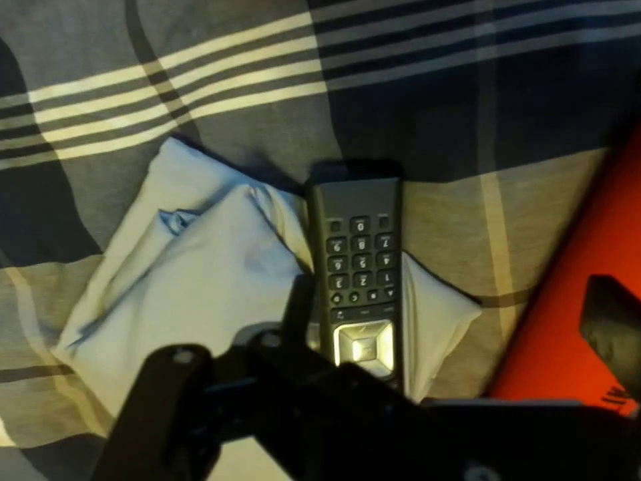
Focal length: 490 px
Relative to the camera, the spot at (521, 242) sits at a depth of 262 mm.
The camera is separated from the remote control @ (361, 261) by 257 mm.
The depth of the light grey folded cloth @ (211, 261) is 247 mm.
The scene depth at the spot at (588, 93) is 220 mm.
The range from the camera to the spot at (541, 167) is 242 mm.
Going straight from the remote control @ (361, 261) to the light grey folded cloth @ (211, 261) covers 76 mm.
Taking depth into account, the spot at (521, 242) and the spot at (588, 93) are 83 mm apart.
